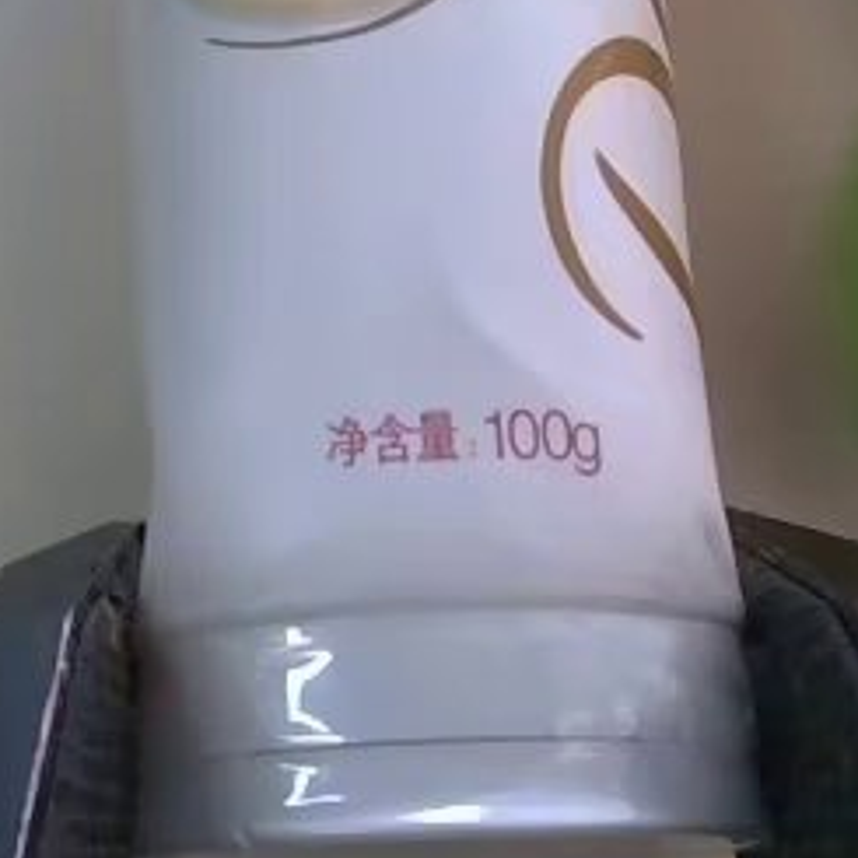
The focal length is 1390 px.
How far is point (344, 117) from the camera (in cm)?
8.9
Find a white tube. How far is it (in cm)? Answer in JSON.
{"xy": [439, 590], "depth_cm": 7.8}
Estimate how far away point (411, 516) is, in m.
0.08
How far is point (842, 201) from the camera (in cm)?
12.5
